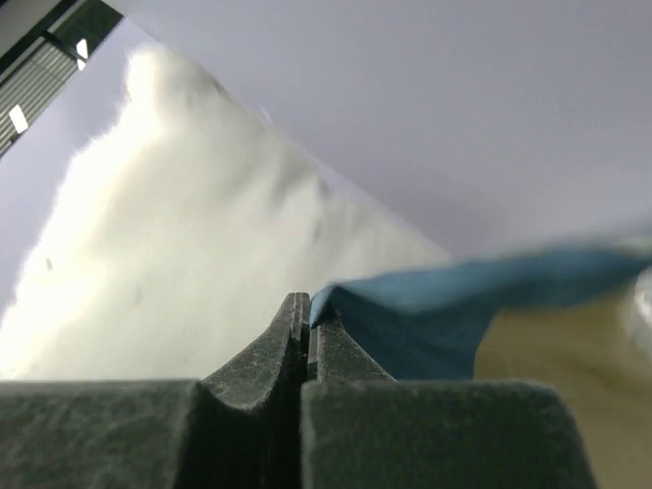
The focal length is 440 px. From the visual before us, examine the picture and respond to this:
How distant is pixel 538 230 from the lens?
0.83 meters

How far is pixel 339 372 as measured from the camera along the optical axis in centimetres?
8.2

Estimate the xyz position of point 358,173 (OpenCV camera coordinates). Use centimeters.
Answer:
(7.0, -15.4, 96.3)

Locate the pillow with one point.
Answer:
[169,254]

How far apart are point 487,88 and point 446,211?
0.36m

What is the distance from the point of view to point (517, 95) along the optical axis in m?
0.58

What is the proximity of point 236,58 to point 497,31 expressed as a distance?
1.544 feet

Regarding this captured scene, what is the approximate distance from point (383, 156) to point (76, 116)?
56.8 cm

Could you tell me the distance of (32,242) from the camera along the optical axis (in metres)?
0.75

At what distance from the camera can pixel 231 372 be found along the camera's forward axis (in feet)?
0.27

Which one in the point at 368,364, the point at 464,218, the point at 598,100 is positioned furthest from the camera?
the point at 464,218

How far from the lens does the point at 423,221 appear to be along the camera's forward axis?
1.01m

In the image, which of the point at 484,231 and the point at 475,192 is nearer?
the point at 475,192

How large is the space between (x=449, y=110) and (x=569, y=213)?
0.28m

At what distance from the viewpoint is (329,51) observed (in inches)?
26.59

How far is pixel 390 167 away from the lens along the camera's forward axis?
0.88m

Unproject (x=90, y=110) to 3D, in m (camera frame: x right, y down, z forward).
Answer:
(-0.429, -0.244, 0.802)

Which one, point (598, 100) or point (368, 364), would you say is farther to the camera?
point (598, 100)
